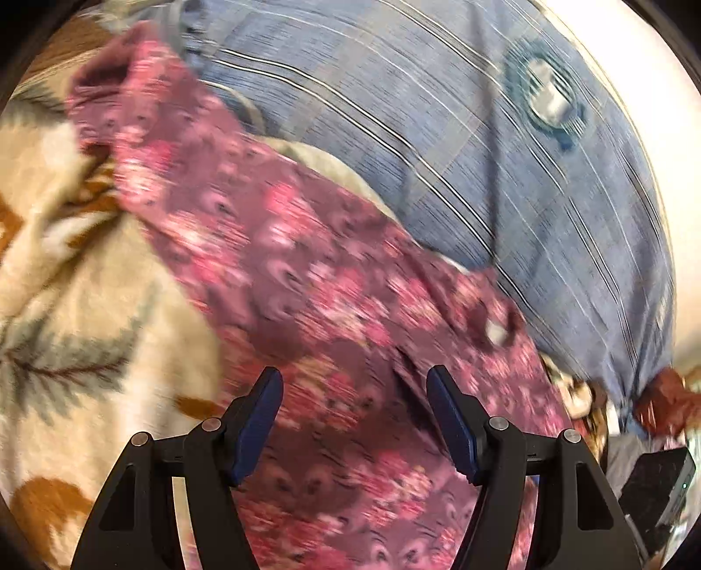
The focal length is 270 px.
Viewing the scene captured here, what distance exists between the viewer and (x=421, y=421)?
20.0 centimetres

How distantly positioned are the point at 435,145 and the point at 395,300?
19.1 cm

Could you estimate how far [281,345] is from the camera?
0.174 metres

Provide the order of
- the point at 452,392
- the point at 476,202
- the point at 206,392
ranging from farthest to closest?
1. the point at 476,202
2. the point at 206,392
3. the point at 452,392

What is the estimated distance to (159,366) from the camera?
0.411 feet

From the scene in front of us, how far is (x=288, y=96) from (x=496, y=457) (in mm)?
332

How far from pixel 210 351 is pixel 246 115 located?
0.812ft

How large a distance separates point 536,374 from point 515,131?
378 mm

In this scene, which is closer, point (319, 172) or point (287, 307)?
point (287, 307)

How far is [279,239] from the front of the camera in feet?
0.635

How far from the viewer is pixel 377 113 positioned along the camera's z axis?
10.04 inches

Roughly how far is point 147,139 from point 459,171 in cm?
32.2

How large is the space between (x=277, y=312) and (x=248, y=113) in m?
0.226

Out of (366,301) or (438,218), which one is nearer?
(366,301)

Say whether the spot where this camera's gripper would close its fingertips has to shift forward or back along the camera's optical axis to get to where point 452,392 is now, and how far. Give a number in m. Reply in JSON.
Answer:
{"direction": "back", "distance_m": 0.037}

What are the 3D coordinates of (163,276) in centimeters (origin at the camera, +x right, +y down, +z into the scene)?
(-12.6, -1.1, 15.0)

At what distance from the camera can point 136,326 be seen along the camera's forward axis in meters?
0.135

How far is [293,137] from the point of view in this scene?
0.876 feet

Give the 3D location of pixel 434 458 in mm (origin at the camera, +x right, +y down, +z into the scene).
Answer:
(70, 139, 190)

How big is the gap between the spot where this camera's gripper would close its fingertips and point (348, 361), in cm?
6.5

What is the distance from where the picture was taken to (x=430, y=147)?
10.90 inches

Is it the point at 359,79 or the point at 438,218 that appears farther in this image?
the point at 438,218

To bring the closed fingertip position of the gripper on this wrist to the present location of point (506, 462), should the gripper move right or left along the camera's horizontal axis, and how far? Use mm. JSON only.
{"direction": "right", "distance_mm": 42}

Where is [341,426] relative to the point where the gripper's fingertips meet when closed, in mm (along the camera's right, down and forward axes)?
(-7, 55, 38)

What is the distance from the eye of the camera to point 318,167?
26.6 cm

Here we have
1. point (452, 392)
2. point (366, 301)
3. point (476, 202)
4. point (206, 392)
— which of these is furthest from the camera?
point (476, 202)

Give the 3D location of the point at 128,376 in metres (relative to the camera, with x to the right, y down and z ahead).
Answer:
(-0.137, 0.051, 0.118)
